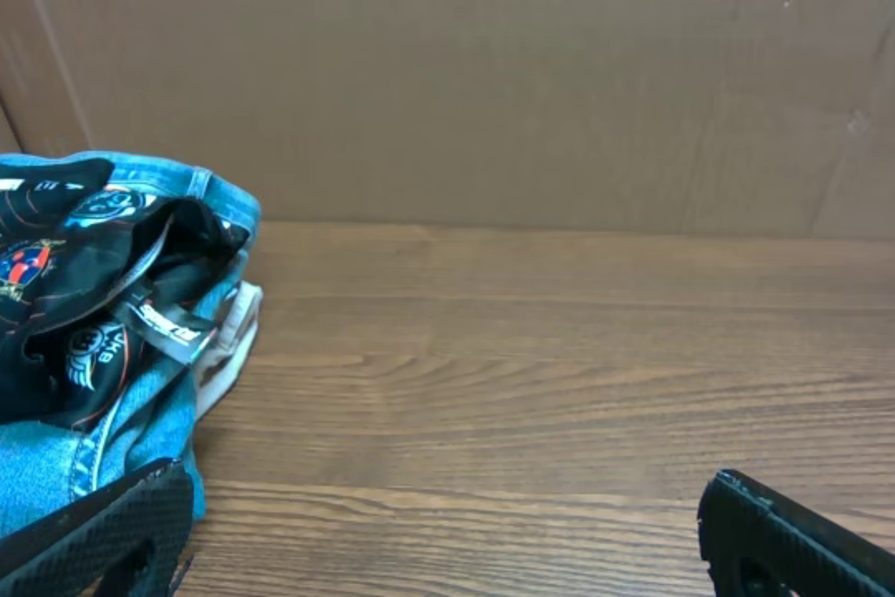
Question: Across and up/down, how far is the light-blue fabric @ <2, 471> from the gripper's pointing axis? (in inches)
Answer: left: 7.2 inches / down: 3.4 inches

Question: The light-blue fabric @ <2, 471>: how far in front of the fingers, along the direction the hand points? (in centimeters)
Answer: 9.3 centimeters

